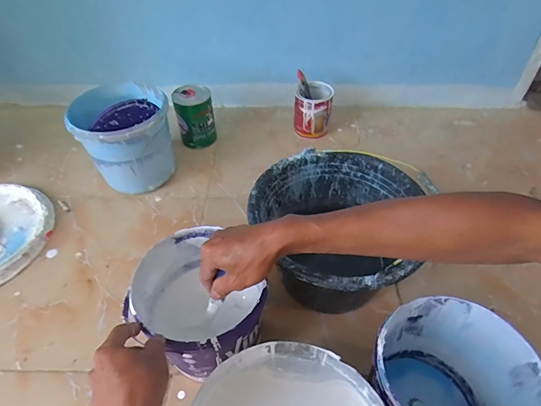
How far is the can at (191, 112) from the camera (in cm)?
97.0
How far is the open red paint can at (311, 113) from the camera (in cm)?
100.0
